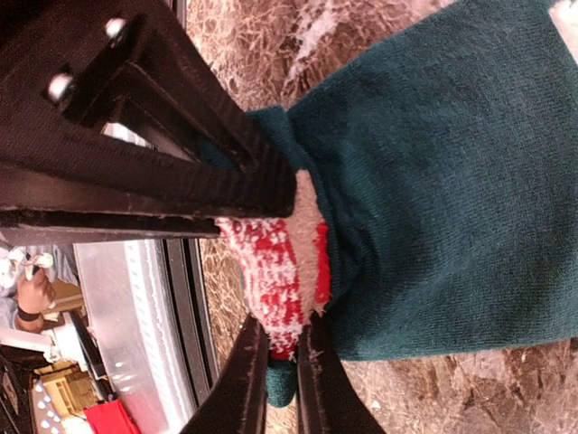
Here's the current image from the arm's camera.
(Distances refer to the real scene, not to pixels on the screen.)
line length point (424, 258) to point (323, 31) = 7.3 centimetres
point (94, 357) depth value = 57.9 centimetres
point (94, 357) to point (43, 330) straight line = 31.5 centimetres
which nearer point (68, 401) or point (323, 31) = Point (323, 31)
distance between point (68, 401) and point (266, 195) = 481.7 centimetres
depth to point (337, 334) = 8.5 centimetres
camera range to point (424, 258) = 7.0 centimetres
